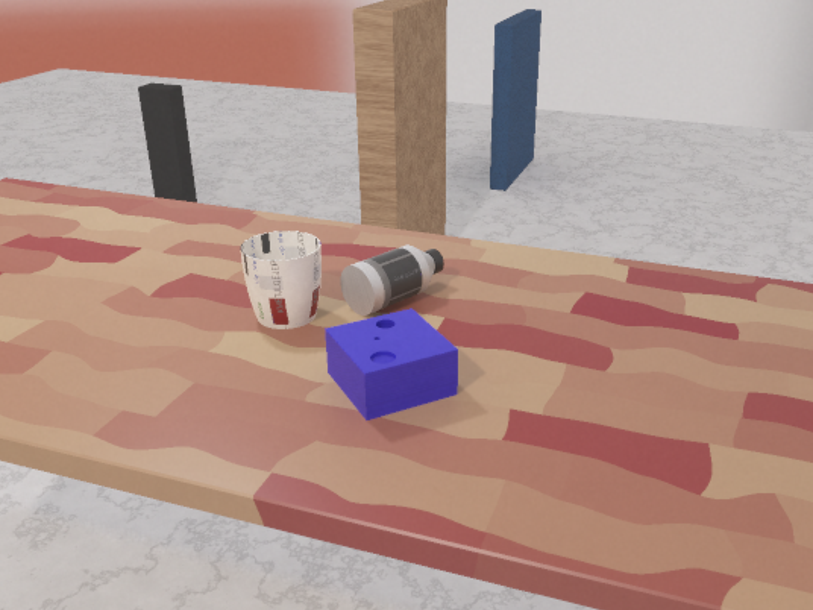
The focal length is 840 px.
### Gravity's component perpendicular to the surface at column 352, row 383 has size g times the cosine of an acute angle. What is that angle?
90°

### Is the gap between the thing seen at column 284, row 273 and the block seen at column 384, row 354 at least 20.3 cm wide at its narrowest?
No

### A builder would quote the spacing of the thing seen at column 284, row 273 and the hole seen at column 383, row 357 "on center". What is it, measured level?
21.7 cm

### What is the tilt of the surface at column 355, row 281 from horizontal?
90°

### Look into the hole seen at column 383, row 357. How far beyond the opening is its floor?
0.4 cm

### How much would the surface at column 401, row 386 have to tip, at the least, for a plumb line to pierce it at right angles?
90°

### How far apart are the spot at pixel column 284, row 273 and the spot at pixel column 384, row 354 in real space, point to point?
17.1 cm

